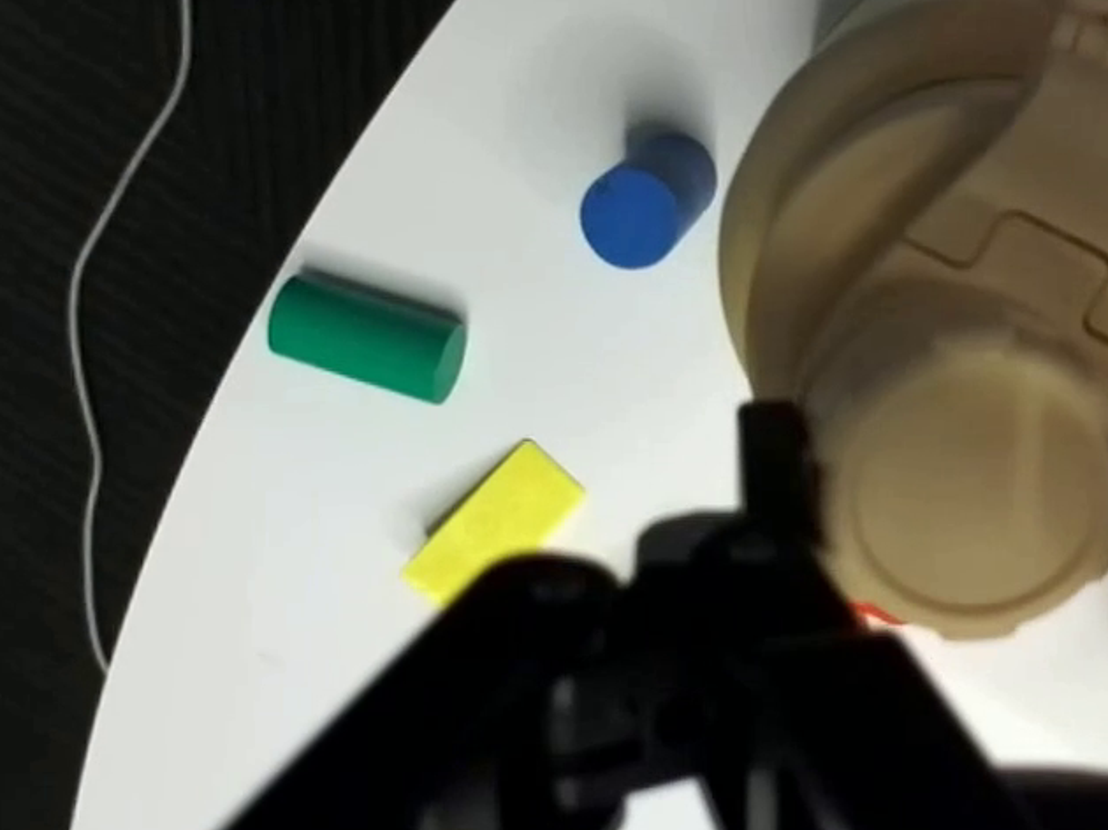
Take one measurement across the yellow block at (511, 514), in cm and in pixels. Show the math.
True span: about 6.7 cm
Edges: (428, 598), (559, 467)
Span in the image = sqrt((559 - 428)^2 + (598 - 467)^2) = 185 px
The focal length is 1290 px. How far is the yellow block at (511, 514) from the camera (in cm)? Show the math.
Distance from the camera = focal length * true span / span in the image = 1290 * 6.7 / 185 = 46.7 cm
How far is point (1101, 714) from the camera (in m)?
0.45
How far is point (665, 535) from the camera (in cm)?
13.3
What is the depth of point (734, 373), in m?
0.43
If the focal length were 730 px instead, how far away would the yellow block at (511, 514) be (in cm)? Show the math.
Distance from the camera = focal length * true span / span in the image = 730 * 6.7 / 185 = 26.4 cm
